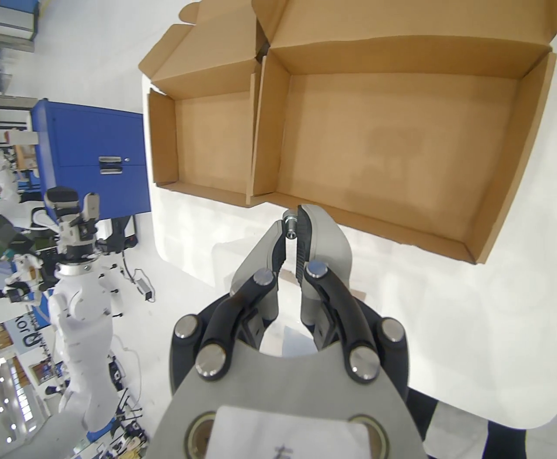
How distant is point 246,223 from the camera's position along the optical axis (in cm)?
46.9

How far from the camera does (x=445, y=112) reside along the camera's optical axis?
0.253 m

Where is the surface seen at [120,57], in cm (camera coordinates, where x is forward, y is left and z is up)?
(191.1, 166.5, 164.4)

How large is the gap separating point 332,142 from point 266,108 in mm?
116

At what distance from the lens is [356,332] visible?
0.065 meters

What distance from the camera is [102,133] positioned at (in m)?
1.091

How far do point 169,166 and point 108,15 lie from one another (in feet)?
9.751

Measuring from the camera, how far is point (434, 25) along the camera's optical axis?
195 mm

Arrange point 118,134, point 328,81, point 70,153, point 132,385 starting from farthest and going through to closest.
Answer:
point 132,385 → point 118,134 → point 70,153 → point 328,81

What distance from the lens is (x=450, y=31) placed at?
18.9cm

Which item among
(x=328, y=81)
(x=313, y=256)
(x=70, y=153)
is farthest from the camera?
(x=70, y=153)

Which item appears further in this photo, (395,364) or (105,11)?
(105,11)

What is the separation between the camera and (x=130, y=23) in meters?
1.754

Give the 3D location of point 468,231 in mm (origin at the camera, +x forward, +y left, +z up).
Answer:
(260, -234, -14)

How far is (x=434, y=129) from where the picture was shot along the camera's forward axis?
262mm

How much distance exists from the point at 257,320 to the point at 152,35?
97.31 inches

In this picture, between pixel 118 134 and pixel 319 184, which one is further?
pixel 118 134

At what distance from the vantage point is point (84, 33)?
90.25 inches

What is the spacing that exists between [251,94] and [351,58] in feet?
0.488

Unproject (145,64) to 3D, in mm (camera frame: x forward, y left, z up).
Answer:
(449, 321, 360)

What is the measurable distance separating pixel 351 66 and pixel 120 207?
1436 mm

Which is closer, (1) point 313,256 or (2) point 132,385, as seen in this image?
(1) point 313,256

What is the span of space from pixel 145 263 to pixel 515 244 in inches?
113.20
